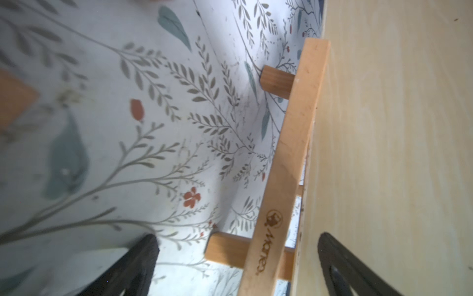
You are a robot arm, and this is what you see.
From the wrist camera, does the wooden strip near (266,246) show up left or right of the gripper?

Horizontally, the wooden strip near (266,246) is offset from the gripper to the right.

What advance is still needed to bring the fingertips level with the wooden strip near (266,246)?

The wooden strip near (266,246) lies ahead of the gripper tips, along the gripper axis, by 0.6 centimeters.

